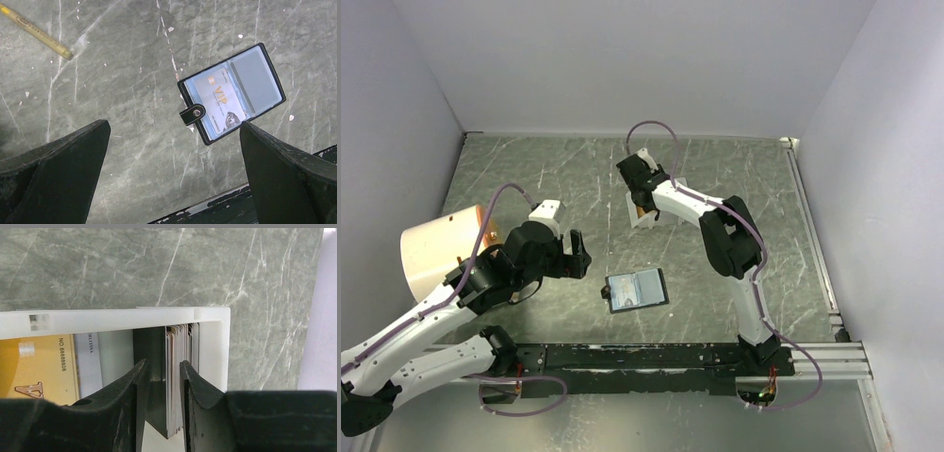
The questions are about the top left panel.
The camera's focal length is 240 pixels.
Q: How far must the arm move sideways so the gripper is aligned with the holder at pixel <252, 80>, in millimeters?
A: 102 mm right
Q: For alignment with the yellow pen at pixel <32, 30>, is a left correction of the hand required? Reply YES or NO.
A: YES
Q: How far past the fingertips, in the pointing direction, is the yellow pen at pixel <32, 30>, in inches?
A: 6.5 in
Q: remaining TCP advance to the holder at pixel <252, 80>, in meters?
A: 0.178 m
